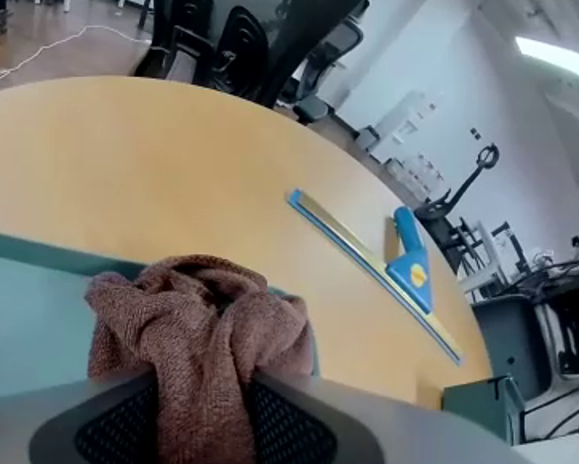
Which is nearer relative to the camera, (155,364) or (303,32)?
(155,364)

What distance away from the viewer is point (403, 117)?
3.230m

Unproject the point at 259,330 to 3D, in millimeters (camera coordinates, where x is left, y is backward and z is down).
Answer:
(11, -97, 41)

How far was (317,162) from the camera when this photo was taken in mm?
353

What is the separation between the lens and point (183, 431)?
0.065m

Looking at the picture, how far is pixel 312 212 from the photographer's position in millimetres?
255

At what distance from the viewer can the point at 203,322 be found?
0.092m

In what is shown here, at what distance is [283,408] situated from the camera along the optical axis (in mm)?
73

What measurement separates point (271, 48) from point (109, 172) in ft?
1.668

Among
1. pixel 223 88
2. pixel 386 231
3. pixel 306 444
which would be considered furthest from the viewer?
pixel 223 88

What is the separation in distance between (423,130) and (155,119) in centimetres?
392.4

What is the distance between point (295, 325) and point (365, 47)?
3.932m

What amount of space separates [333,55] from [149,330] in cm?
204.6

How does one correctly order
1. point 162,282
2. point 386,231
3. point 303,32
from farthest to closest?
point 303,32 > point 386,231 > point 162,282

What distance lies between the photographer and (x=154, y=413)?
0.072 meters

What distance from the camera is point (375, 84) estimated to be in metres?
3.222

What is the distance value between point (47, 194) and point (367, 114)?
3.998 metres

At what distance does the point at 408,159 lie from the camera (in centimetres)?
361.2

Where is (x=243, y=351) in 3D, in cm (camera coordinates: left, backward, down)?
(1.6, -9.0, 4.8)

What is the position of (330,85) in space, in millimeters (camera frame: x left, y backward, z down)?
(-675, -3353, -2079)

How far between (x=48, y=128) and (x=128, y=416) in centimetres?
21.3

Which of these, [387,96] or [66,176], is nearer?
[66,176]

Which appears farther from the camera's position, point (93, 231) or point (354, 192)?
point (354, 192)
